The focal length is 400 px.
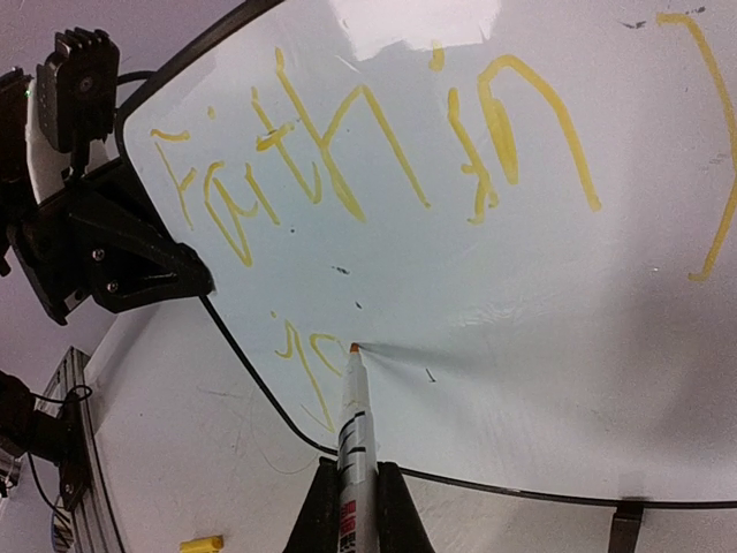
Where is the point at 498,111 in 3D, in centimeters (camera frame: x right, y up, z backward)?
(3.0, 3.6, -7.8)

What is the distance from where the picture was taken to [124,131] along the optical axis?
138mm

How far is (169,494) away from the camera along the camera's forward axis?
300 millimetres

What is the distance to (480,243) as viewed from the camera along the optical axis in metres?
0.099

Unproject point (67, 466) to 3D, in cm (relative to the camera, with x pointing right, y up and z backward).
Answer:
(-38.5, -24.6, -38.2)

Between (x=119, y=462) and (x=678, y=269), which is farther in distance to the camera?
(x=119, y=462)

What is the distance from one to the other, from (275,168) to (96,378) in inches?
22.66

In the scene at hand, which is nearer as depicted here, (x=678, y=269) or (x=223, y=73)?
(x=678, y=269)

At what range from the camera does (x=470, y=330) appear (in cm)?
11.7

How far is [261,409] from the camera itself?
30.1 centimetres

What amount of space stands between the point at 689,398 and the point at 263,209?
15.2cm

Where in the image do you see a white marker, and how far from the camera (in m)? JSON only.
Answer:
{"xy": [354, 438], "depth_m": 0.101}

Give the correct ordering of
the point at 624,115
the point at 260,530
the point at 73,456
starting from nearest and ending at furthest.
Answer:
1. the point at 624,115
2. the point at 260,530
3. the point at 73,456

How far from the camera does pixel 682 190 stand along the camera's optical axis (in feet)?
0.217

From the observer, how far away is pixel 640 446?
4.31 inches

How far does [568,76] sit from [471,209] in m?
0.040

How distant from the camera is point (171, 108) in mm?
118
